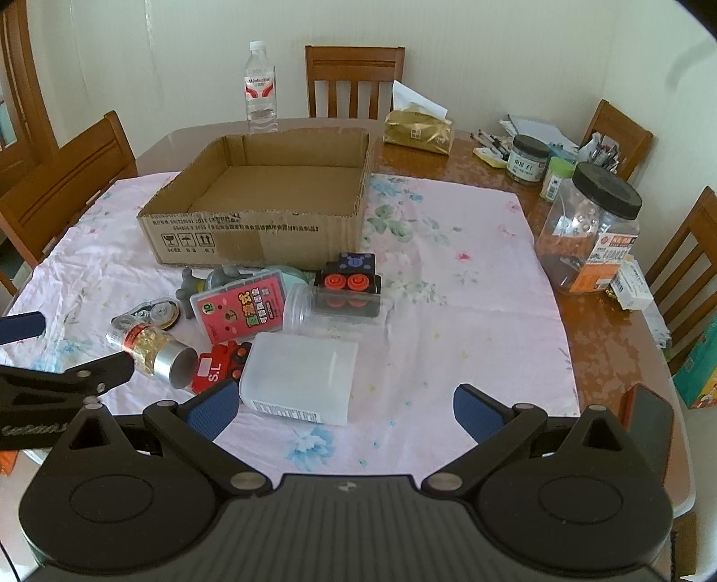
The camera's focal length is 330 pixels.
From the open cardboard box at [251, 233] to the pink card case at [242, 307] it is 0.08 m.
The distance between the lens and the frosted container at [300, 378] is 0.25 m.
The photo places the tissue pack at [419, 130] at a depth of 0.56 m.
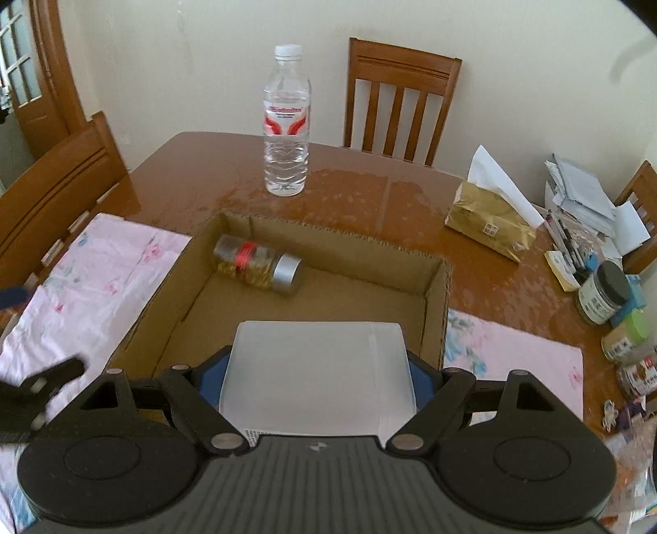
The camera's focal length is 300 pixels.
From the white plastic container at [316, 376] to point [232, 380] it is 0.03 m.
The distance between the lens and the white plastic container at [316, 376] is 0.11 m.
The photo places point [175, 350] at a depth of 0.28 m.
